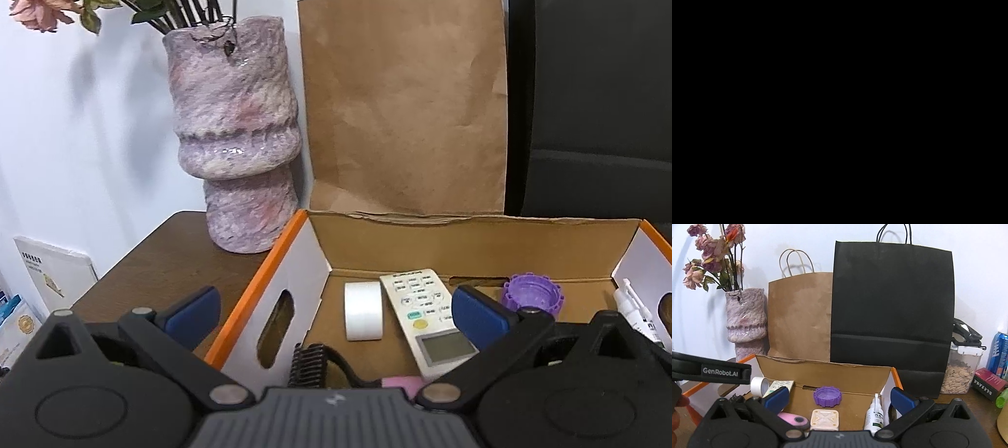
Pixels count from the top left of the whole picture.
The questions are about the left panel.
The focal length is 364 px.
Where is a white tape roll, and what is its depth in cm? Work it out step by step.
Position in the image: (363, 311)
Endpoints: (344, 311), (382, 309)
Span in pixels = sqrt((382 - 344)^2 + (311 - 309)^2) = 38 px
Real span: about 2.7 cm
Depth = focal length * real span / span in pixels = 364 * 2.7 / 38 = 25.9 cm
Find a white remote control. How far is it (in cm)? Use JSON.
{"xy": [424, 319], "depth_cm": 24.3}
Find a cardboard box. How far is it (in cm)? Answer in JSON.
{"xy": [475, 246], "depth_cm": 30.4}
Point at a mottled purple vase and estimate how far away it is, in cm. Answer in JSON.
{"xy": [234, 146], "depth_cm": 32.5}
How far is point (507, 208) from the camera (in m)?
0.335
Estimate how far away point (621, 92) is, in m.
0.232
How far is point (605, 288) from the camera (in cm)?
27.8
